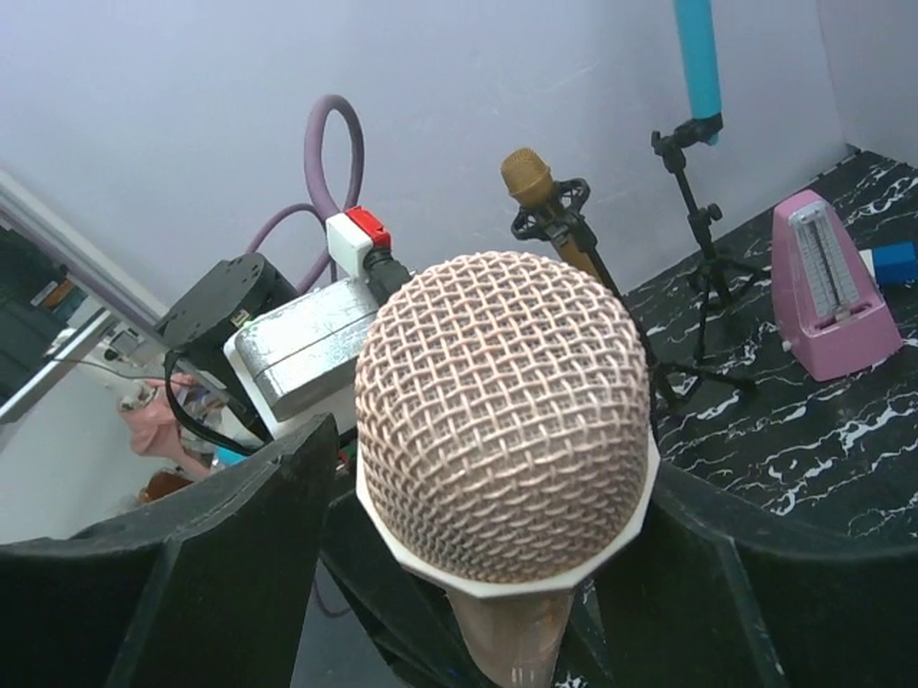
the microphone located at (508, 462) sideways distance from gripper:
right: 0.3 in
